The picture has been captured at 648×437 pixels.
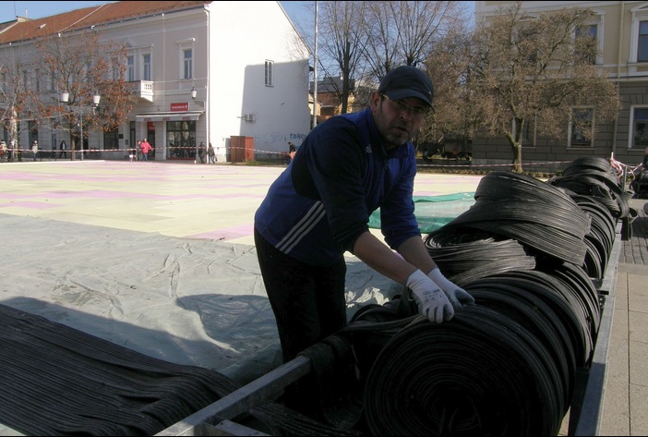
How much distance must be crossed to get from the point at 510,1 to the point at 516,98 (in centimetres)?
496

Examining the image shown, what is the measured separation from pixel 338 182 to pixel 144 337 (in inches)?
77.7

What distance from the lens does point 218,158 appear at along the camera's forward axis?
123ft

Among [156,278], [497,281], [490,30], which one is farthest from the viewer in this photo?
[490,30]

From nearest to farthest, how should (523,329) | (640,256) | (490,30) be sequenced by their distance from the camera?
(523,329) < (640,256) < (490,30)

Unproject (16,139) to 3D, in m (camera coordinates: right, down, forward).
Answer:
(-21.53, -5.55, 38.44)

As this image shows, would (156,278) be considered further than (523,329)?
Yes

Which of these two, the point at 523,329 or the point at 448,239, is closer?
the point at 523,329

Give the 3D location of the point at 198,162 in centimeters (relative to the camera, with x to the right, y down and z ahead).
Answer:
(-835, -373, 3641)

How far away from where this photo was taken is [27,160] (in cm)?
4062

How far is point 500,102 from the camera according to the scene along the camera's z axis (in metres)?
27.0

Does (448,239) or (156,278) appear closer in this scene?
(448,239)

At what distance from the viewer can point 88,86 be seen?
37719mm

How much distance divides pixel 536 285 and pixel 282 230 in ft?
3.94

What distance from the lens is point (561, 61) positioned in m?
26.7

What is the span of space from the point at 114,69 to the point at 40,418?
40846mm

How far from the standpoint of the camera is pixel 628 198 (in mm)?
7414

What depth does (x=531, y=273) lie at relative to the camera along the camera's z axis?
2822mm

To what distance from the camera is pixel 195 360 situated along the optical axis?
10.7 feet

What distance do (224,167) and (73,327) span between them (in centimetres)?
2685

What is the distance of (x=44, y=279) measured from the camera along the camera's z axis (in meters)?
4.64

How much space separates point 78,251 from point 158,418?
3.84m

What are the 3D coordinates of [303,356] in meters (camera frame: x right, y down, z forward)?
(-0.10, 0.63, 2.52)
